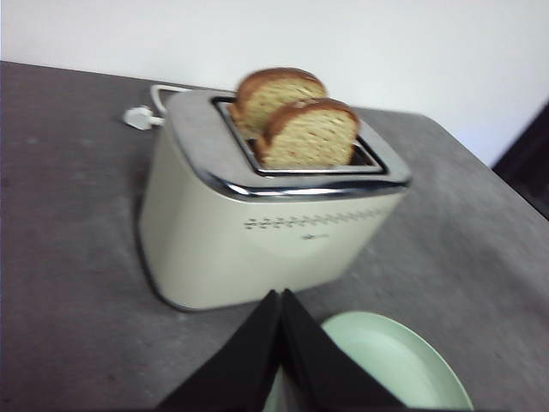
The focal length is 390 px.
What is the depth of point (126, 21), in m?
0.645
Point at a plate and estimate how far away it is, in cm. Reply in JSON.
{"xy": [389, 351], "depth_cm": 46.3}
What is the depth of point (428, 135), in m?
1.091
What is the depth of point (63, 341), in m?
0.342
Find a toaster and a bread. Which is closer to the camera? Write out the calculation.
Toaster: at (233, 229), depth ≈ 31.8 cm
Bread: at (311, 132), depth ≈ 35.1 cm
Compare the depths: 31.8 < 35.1
Closer: toaster
